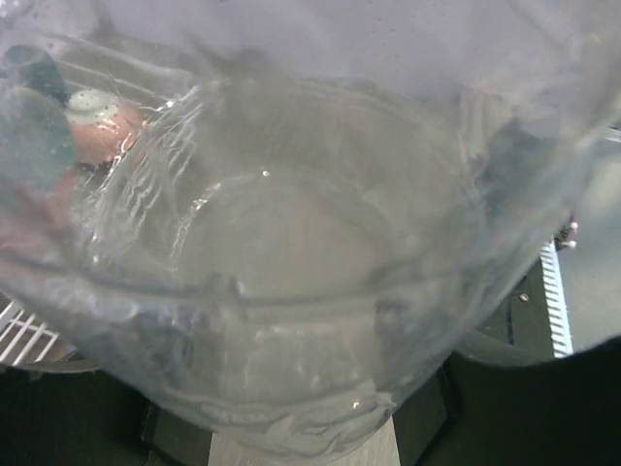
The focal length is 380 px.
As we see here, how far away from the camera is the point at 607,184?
59.6cm

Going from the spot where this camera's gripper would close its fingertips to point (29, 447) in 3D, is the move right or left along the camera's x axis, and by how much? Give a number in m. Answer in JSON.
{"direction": "left", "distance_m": 0.019}

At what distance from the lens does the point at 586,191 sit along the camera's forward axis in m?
0.56

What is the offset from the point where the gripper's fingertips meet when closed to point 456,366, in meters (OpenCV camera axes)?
(0.016, -0.007, -0.116)

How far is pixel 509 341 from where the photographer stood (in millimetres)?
412

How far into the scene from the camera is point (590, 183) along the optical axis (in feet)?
1.93

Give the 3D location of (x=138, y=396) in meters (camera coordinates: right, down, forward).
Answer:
(-0.015, 0.014, 0.032)

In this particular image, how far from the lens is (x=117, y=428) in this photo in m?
0.03

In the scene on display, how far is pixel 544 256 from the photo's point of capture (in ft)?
1.62

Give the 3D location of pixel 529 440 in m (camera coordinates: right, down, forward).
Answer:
(0.017, 0.016, 0.030)

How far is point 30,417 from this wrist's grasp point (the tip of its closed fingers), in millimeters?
120

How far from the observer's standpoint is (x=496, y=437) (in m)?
0.03

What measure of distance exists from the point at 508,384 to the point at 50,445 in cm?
3.8

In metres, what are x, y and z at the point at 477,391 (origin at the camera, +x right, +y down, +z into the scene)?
(0.015, 0.014, 0.033)

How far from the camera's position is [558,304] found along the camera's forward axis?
1.478 feet

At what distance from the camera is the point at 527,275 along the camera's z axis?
47.0cm

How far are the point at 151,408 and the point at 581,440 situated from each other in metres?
0.04
